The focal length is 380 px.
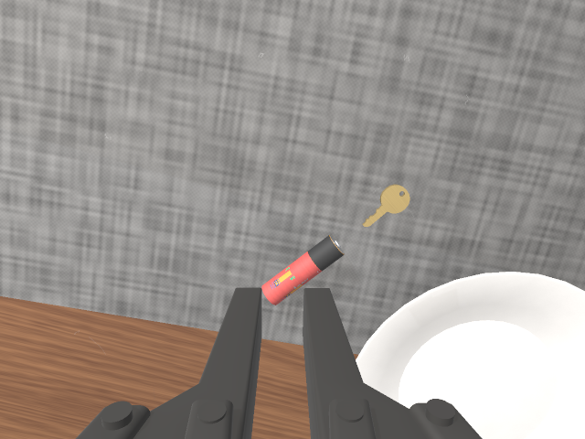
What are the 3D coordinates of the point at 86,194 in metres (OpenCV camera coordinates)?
(-0.151, -0.018, 0.285)

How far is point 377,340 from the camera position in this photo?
0.289 metres

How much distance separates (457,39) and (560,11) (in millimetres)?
69

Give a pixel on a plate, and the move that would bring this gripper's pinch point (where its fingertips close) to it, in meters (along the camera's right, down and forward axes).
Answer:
(509,358), offset (0.180, 0.086, 0.196)

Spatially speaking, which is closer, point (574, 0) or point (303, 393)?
point (574, 0)

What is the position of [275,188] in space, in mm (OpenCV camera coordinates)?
(-12, -22, 283)

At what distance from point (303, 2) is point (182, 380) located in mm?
304

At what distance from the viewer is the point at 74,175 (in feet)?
0.925

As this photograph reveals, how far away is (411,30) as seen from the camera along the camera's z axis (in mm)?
256

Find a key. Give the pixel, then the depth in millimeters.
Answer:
[389, 203], 281 millimeters

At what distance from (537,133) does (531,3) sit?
8.6 cm

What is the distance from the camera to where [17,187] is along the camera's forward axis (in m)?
0.284

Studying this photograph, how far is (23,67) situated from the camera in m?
0.264

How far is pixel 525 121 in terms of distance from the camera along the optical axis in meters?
0.269

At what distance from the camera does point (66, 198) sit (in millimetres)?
286

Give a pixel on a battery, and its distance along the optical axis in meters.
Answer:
[303,270], 0.279 meters

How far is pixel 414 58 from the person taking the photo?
10.23 inches

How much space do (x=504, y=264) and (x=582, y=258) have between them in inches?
2.39

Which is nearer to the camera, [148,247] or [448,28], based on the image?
[448,28]
